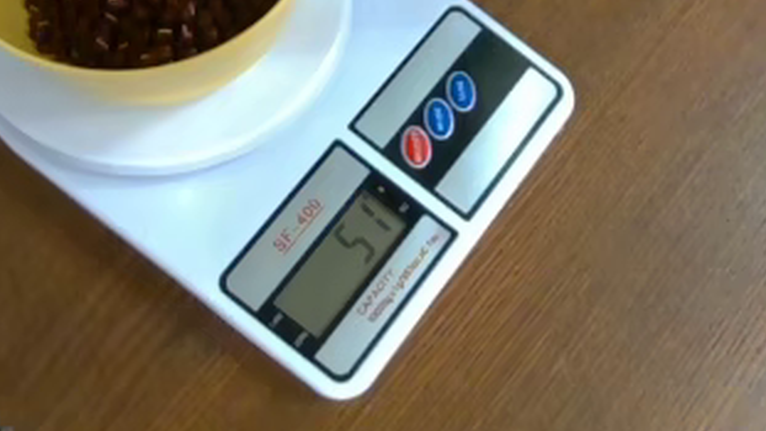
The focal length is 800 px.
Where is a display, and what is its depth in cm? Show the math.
Position in the image: (348, 257)
Opposite edges: (295, 322), (385, 208)
Apparent size = sqrt((385 - 295)**2 + (322 - 208)**2) = 145 px
Actual size ~ 5.1 cm
Distance from the camera = focal length * actual size / apparent size = 800 * 5.1 / 145 = 28.1 cm
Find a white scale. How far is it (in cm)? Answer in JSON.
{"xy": [309, 190], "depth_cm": 28.5}
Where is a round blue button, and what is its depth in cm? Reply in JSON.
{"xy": [461, 87], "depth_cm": 30.5}
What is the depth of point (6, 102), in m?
0.276
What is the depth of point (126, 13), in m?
0.278
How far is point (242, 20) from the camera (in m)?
0.281
